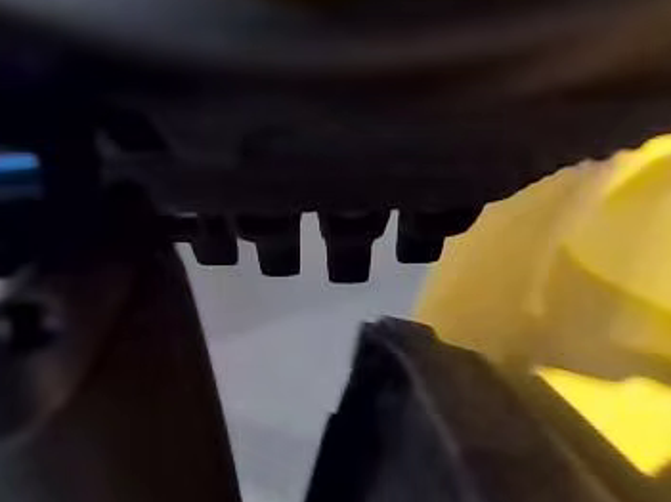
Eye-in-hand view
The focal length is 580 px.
[request] What's the depth of the spot at pixel (163, 283) in this frame? Use millimeters. Just the number.
[reply] 54
[request] Give me the range from the camera to the spot at pixel (392, 203). Use millimeters. Just the number.
[reply] 82
[request] How much more remote from the camera is the spot at pixel (580, 344) than the spot at pixel (454, 449)? Use millimeters. Just the number.
[reply] 59
[request] How far back from the lens is the spot at pixel (173, 170)? Use millimeters. Just the number.
[reply] 68
